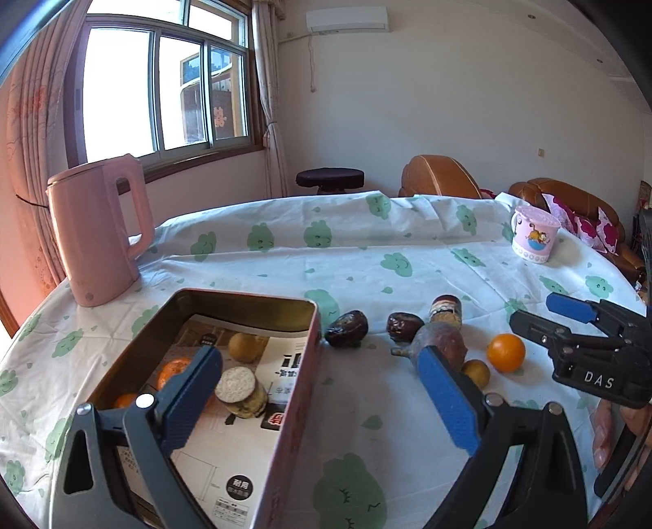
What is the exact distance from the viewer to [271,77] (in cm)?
167.8

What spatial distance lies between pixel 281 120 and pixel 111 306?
2527 millimetres

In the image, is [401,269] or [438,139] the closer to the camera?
[401,269]

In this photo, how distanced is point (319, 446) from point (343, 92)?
8.648 ft

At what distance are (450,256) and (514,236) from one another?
18.5 centimetres

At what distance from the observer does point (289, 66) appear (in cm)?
184.0

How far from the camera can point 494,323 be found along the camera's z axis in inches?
8.77

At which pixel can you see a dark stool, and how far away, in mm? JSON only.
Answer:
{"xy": [330, 179], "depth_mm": 1927}

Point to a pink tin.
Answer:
[285,391]

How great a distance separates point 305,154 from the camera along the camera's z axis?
7.628 ft

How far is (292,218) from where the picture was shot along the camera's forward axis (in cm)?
39.9

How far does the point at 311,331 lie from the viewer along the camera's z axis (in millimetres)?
176

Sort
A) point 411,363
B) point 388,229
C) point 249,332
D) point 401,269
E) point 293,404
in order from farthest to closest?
point 388,229
point 401,269
point 249,332
point 411,363
point 293,404

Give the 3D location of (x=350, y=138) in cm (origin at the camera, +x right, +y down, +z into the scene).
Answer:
(30.9, -138.5, 216.4)

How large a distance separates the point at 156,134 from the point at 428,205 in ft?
4.74

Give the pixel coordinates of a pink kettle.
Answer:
(98,228)

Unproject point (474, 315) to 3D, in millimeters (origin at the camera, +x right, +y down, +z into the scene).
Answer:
(174, 42, 238)

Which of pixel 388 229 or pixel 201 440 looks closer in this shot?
pixel 201 440

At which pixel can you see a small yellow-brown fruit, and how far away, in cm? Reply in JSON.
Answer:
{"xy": [243, 347], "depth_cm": 19.7}

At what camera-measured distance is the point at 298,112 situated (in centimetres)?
210.7

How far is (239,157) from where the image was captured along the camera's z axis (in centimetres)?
177.0
